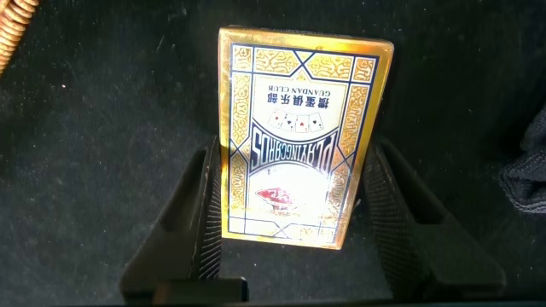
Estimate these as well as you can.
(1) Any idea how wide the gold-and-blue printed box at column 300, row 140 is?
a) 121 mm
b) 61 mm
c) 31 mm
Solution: b) 61 mm
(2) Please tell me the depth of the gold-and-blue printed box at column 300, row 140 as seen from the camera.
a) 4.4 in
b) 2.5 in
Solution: a) 4.4 in
